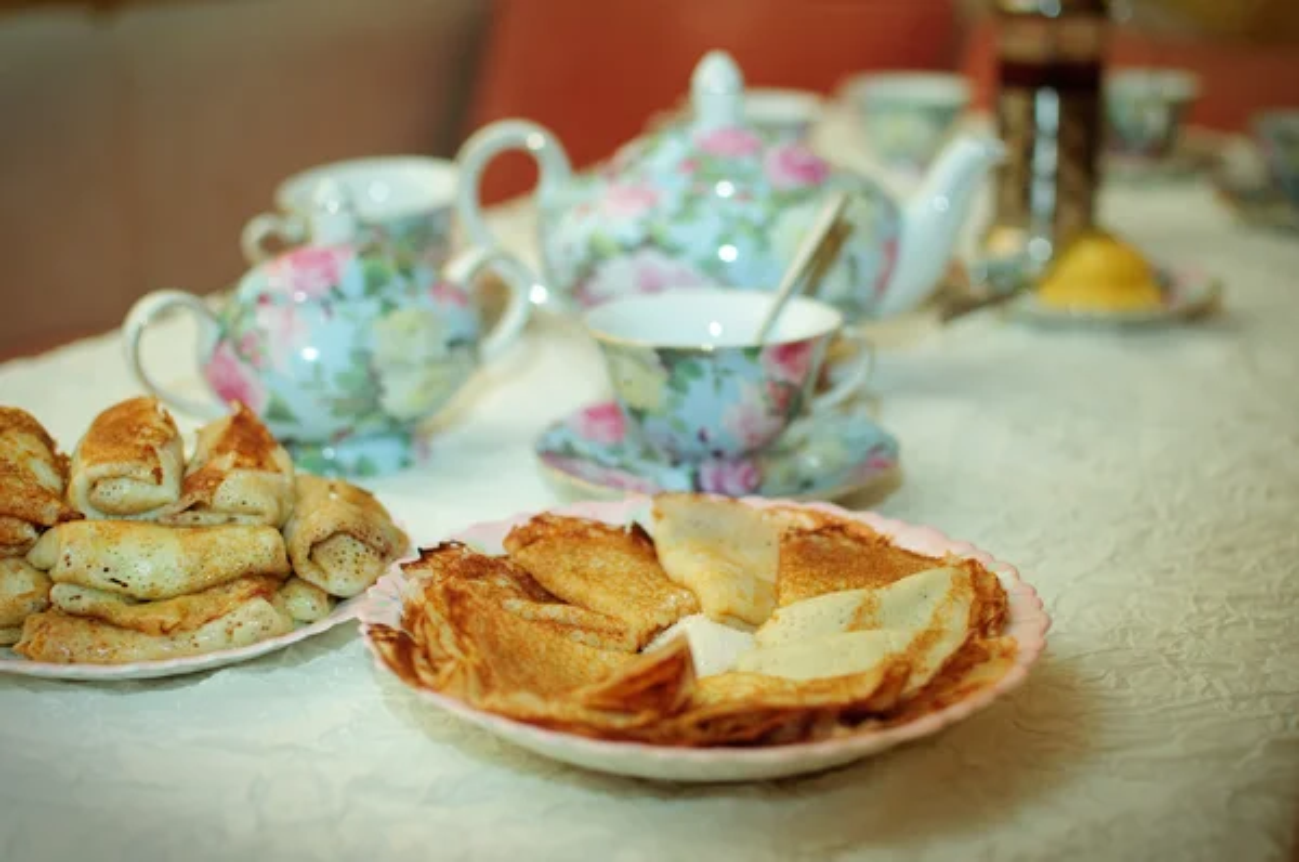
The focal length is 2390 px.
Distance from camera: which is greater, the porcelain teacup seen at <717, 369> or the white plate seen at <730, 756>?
The porcelain teacup
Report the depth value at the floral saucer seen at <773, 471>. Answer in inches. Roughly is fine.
~40 inches
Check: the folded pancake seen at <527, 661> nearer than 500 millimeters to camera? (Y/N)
N
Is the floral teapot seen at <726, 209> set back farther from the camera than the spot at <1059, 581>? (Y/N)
Y
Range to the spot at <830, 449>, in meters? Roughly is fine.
~1.03 meters
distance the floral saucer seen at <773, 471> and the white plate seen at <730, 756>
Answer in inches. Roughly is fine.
~11 inches
